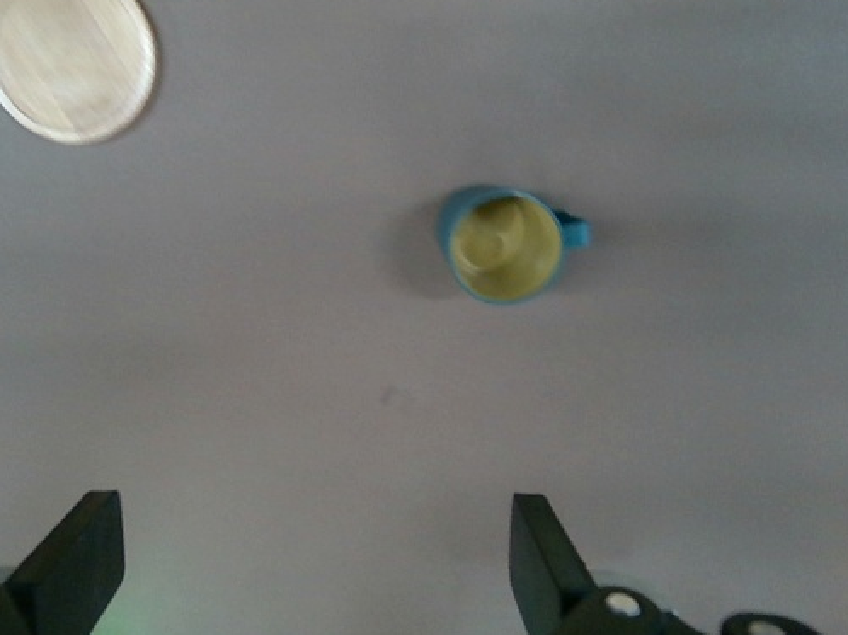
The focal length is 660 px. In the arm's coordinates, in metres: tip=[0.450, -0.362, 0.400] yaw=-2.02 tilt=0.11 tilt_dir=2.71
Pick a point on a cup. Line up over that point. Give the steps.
Cup: at (506, 244)
Where the gripper would land: (344, 260)
Gap right in the image: about 0.135 m
Gap up in the image: about 0.013 m
Image right, in the arm's axes = (cos(yaw), sin(yaw)) = (cos(-2.02), sin(-2.02)) = (-0.434, -0.901)
Image up, in the arm's axes = (-sin(yaw), cos(yaw)) = (0.901, -0.434)
Move = gap right * image right + gap up * image up = 0.135 * (-0.434, -0.901) + 0.013 * (0.901, -0.434) = (-0.047, -0.127) m
Goal = tip + move = (0.450, -0.362) + (-0.047, -0.127) = (0.403, -0.489) m
Length of the move = sqrt((-0.047)^2 + (-0.127)^2) = 0.135 m
Lined up already (within 0.02 m)? 0.135 >= 0.02, so no
